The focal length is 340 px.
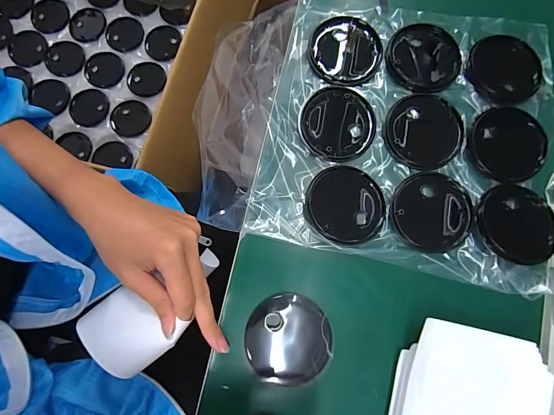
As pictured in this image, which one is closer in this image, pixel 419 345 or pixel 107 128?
pixel 419 345

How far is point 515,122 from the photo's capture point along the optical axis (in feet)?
1.098

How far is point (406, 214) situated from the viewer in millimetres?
325

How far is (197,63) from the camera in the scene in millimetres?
508

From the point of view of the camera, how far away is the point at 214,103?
40.7 cm

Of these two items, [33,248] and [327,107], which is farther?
[327,107]

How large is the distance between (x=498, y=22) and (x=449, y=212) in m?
0.220

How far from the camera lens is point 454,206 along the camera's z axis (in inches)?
12.79

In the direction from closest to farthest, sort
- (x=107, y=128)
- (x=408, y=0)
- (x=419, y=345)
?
(x=419, y=345) → (x=408, y=0) → (x=107, y=128)

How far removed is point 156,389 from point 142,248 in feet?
0.816

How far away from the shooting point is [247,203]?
0.327 meters

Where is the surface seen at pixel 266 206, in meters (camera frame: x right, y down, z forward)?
(-0.010, -0.001, 0.325)

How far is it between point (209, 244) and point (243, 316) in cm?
17.1

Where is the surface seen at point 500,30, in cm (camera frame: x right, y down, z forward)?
(24.4, -19.4, 36.1)

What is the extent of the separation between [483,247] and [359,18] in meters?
0.266

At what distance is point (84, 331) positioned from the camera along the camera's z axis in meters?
0.327

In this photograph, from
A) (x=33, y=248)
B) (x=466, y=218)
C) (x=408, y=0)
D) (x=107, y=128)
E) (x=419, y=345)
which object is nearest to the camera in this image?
(x=33, y=248)

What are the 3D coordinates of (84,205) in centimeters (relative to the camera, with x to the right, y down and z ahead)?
(-17.2, -0.2, 30.4)

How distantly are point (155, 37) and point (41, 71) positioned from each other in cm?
23.9

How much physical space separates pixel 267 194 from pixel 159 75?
0.509 m

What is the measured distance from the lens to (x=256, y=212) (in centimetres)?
32.5

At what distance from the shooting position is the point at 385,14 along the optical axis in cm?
36.6

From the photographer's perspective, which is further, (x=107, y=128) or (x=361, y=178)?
(x=107, y=128)
